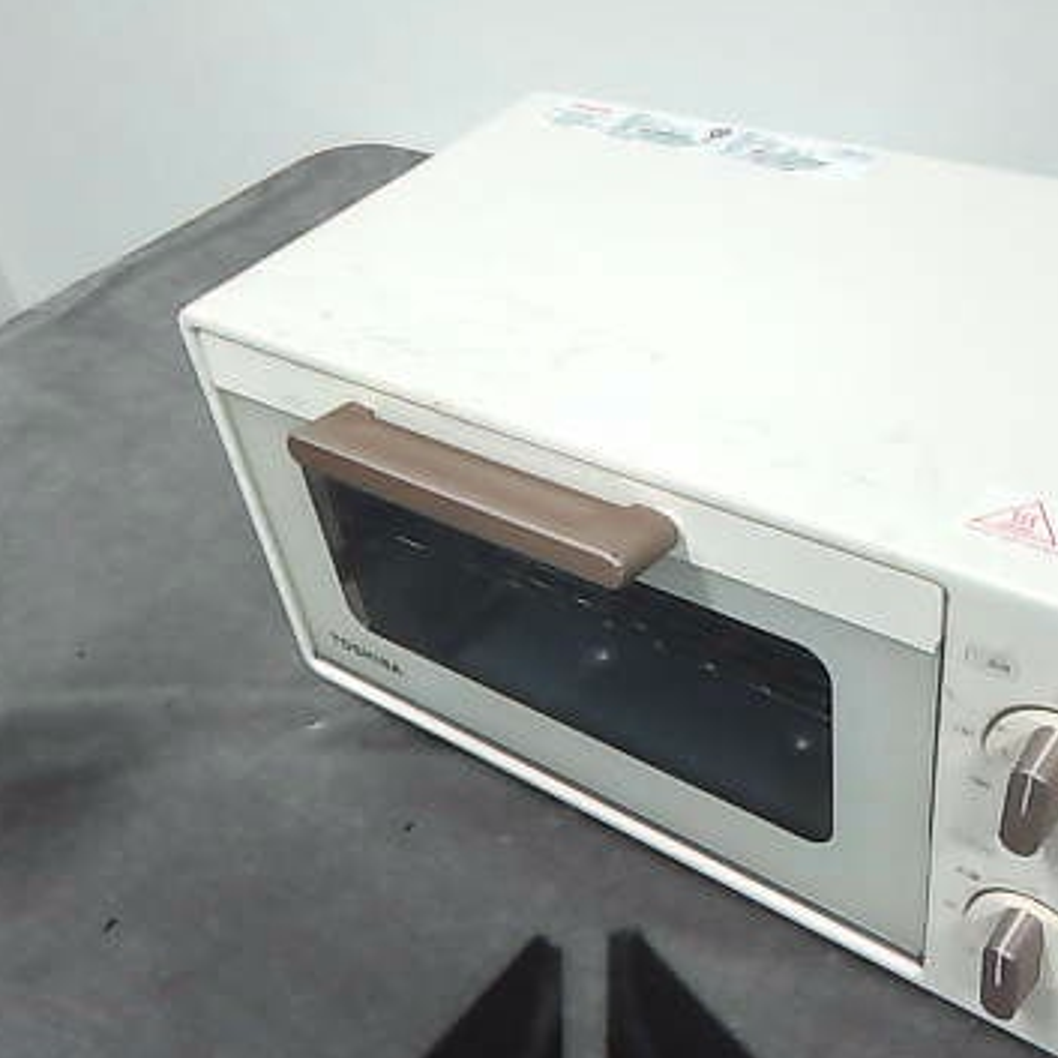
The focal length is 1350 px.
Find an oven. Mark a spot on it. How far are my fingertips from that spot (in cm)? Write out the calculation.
Where the fingertips would meet: pixel (588, 979), depth ≈ 12.3 cm
Oven: pixel (855, 331), depth ≈ 40.7 cm
Ahead = object depth − fingertip depth = 40.7 − 12.3 = 28.4 cm
Right of the fingertips ≈ 8.2 cm
Down from the fingertips ≈ -12.7 cm
Distance = √(ahead² + right² + down²) = √(28.4² + 8.2² + (-12.7)²) = 32.2 cm
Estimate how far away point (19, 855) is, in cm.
57.2
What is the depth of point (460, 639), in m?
0.537
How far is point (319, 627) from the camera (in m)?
0.585
